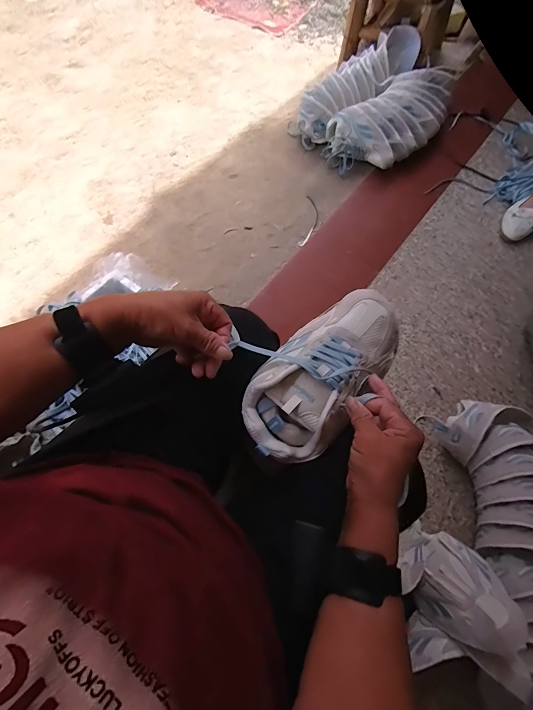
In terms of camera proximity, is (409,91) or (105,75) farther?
(105,75)

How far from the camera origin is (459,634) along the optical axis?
614 mm

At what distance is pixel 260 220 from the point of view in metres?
1.061

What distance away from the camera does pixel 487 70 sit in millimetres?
1237

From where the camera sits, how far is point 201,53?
136.0cm

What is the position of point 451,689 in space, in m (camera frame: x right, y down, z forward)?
(0.347, 0.629, 0.670)

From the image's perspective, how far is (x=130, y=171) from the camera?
1146 mm

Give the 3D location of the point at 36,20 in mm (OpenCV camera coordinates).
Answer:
(-894, -1299, 1382)

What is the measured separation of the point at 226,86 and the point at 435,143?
2.496 ft

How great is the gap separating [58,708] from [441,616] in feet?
2.296

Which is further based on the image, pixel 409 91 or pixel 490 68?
pixel 490 68

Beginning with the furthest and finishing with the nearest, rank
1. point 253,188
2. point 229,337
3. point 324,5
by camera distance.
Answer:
point 324,5, point 253,188, point 229,337

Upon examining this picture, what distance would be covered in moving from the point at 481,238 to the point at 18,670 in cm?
126.6

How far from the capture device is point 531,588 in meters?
0.662

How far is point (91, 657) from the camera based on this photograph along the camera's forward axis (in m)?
0.182

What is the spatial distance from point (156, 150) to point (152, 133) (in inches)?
3.22

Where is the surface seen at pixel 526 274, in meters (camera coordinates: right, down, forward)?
(0.754, -0.233, 1.035)

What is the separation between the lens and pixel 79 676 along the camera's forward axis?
17.4 cm

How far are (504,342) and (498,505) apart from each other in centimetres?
44.7

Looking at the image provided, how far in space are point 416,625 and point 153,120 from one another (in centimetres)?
159.3

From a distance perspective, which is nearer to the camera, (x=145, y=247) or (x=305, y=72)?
(x=145, y=247)

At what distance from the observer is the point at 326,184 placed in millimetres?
1104

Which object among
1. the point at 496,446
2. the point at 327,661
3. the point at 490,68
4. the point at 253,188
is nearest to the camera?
the point at 327,661
